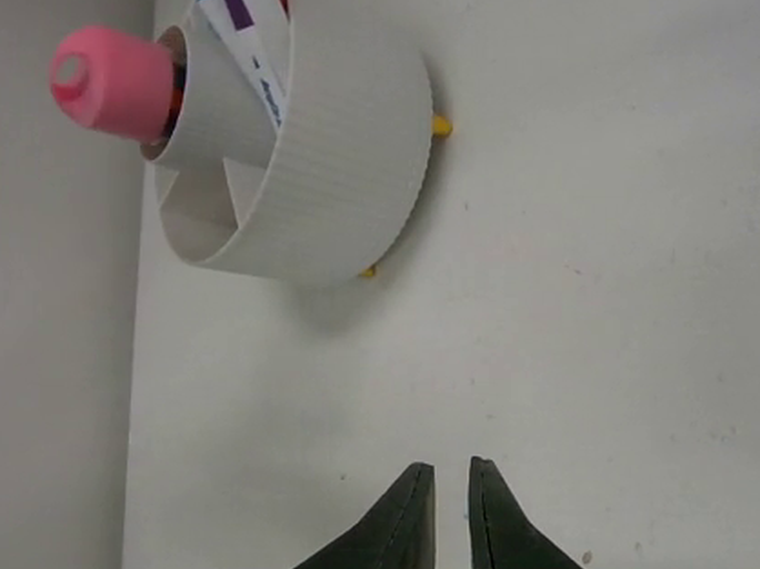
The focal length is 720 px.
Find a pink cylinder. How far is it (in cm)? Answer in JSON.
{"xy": [108, 73], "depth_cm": 29.6}
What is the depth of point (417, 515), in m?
0.115
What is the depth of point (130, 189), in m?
0.724
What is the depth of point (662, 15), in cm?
27.4
